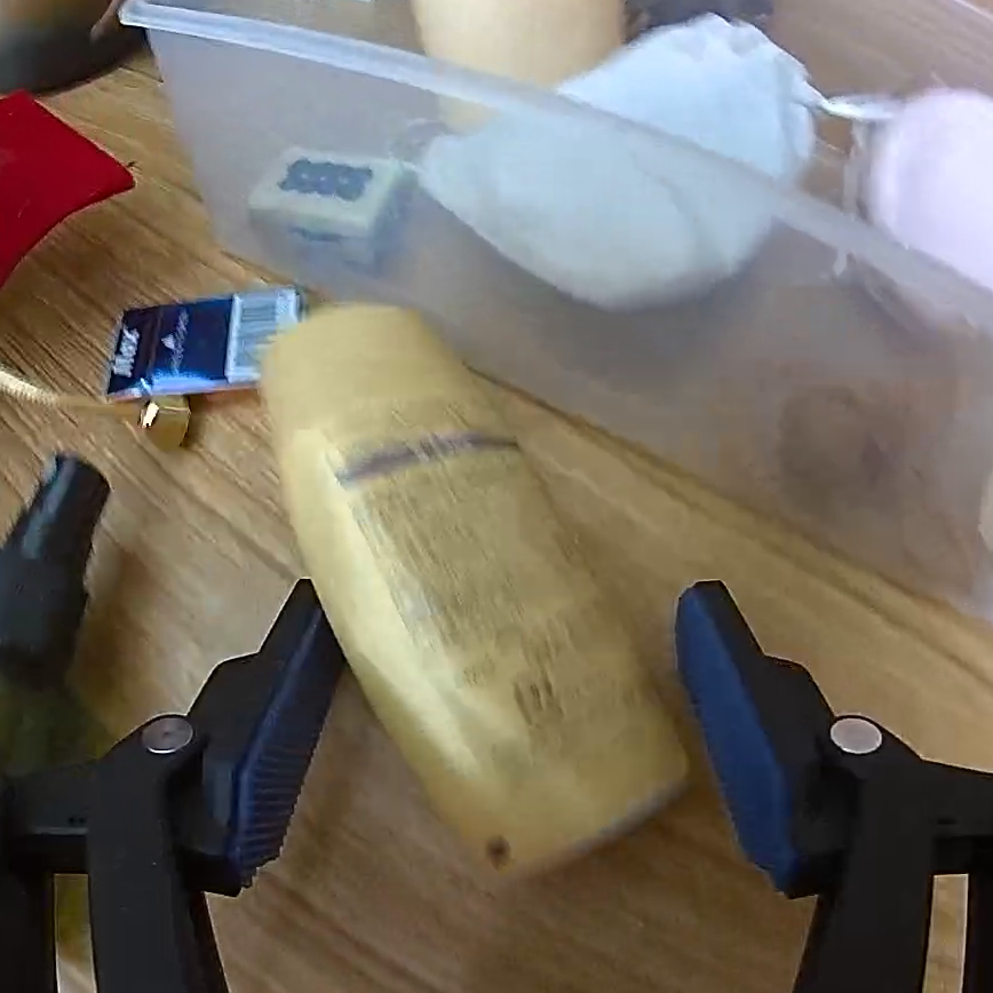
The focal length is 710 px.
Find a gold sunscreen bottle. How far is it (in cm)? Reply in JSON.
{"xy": [489, 652], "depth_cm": 9.5}
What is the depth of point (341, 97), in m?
0.105
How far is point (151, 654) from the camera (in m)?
0.116
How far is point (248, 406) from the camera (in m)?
0.147
